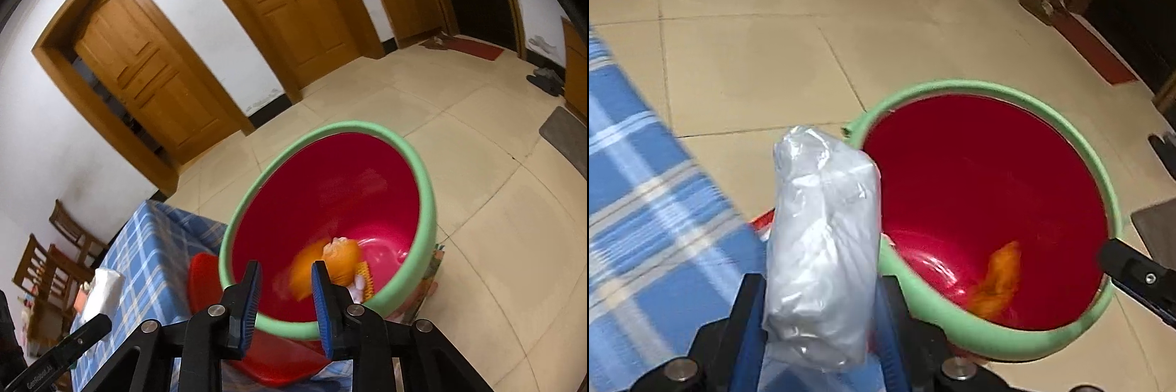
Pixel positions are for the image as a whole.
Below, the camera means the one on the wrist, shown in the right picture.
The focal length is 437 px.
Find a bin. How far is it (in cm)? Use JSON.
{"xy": [1086, 147], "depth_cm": 34.6}
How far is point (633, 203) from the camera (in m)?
0.205
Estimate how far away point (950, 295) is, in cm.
51.4
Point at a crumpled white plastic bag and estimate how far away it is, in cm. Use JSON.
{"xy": [821, 252], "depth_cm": 11.5}
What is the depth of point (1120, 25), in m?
2.099
